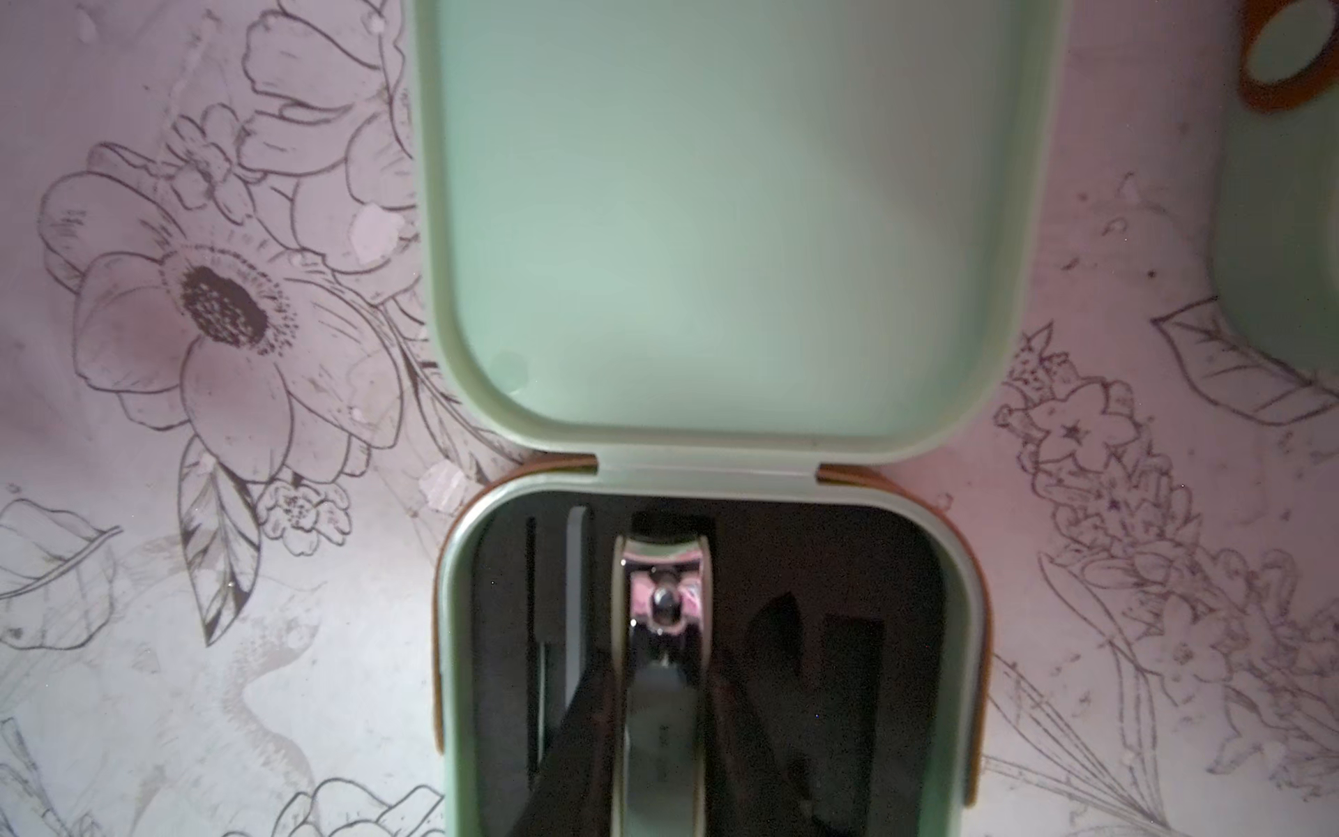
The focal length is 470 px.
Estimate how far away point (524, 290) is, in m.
0.09
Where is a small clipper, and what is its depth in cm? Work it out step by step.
Position in the image: (662, 573)
Edges: (617, 686), (703, 686)
Size in pixels = 703 − 617 = 86 px
Real size ≈ 1.5 cm
Depth = focal length × real size ÷ size in pixels = 470 × 1.5 ÷ 86 = 8.2 cm
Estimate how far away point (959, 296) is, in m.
0.09
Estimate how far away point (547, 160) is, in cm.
8.9
